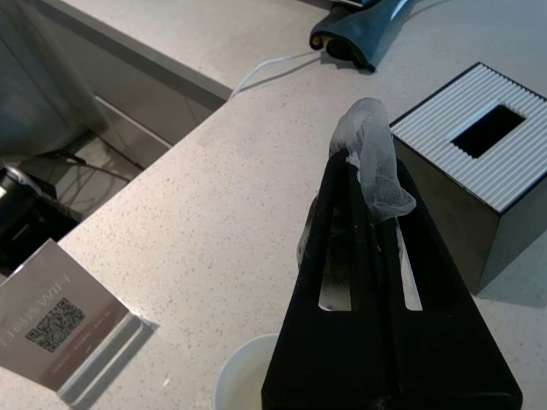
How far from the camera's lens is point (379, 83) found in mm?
674

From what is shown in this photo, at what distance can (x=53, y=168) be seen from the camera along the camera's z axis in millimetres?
1674

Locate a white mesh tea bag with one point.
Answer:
(372, 152)

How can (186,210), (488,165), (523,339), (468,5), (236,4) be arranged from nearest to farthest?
(488,165) → (523,339) → (186,210) → (468,5) → (236,4)

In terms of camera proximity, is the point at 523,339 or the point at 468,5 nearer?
the point at 523,339

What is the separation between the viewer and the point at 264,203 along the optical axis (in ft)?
1.95

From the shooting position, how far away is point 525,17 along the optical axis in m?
0.70

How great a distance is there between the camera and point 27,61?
158.2 cm

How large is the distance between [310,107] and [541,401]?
0.45 m

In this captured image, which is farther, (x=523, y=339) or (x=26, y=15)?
(x=26, y=15)

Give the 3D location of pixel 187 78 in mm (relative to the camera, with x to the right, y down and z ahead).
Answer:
(-144, -215, 818)

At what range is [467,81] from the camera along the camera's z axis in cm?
43.6

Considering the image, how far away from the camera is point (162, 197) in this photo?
0.63 m

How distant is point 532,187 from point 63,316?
1.410ft

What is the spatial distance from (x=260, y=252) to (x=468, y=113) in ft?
0.90

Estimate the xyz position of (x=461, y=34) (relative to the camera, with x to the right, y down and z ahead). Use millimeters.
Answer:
(292, -265, 701)

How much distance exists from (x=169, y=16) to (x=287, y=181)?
0.47 metres

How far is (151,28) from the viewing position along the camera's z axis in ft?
2.87
